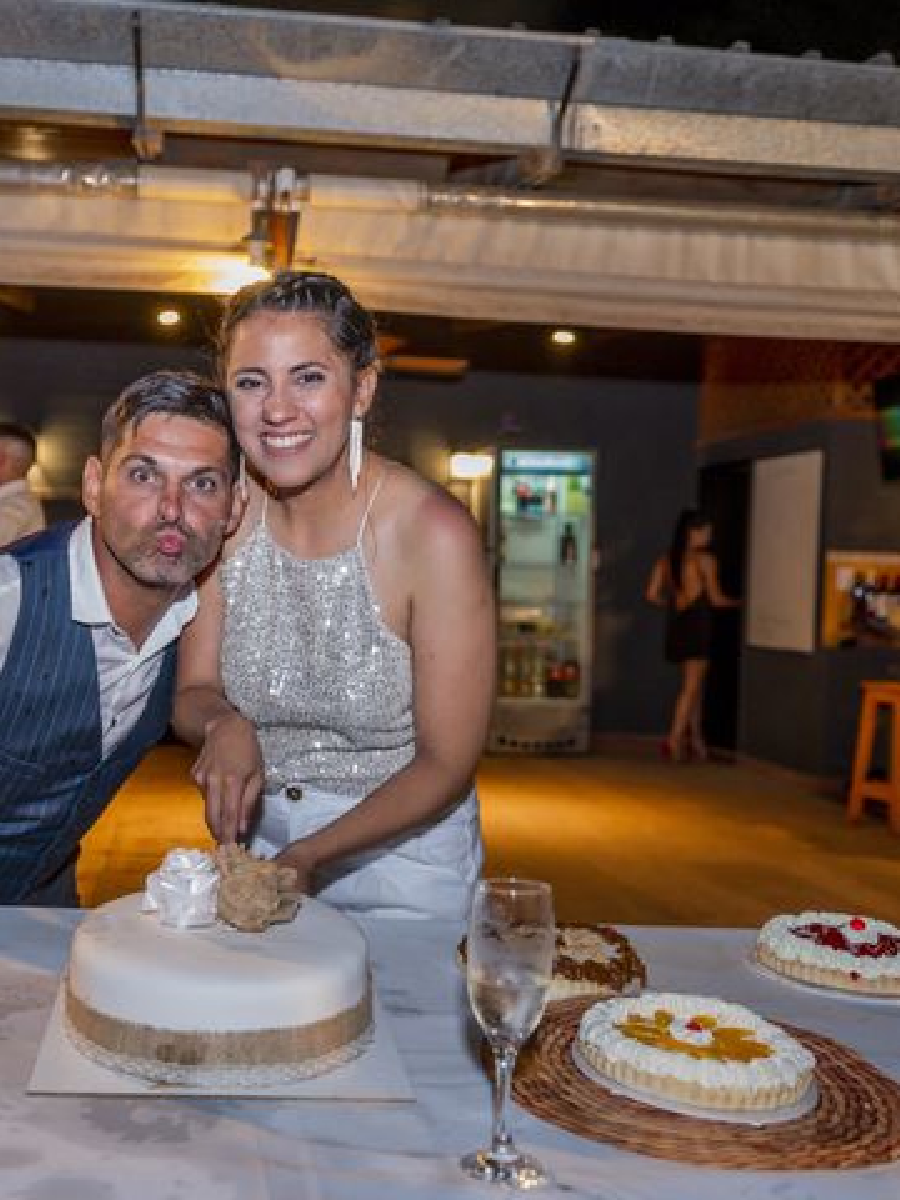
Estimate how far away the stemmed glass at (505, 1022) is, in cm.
118.3
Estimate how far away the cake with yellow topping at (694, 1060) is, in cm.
136.7
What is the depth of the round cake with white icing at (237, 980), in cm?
135.5
